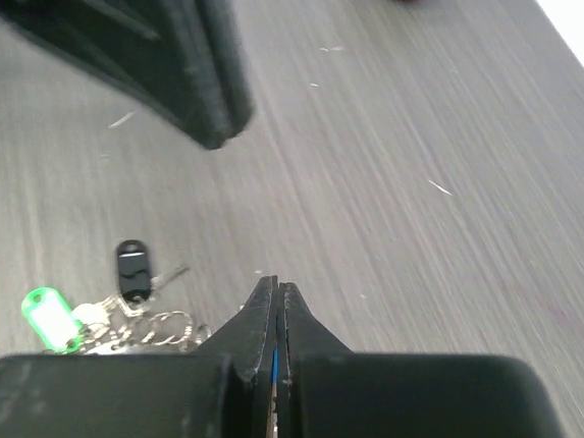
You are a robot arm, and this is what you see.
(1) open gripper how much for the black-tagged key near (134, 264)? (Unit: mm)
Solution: 22
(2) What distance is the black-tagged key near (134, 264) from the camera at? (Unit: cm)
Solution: 27.9
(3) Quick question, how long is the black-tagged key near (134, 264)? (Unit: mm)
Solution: 46
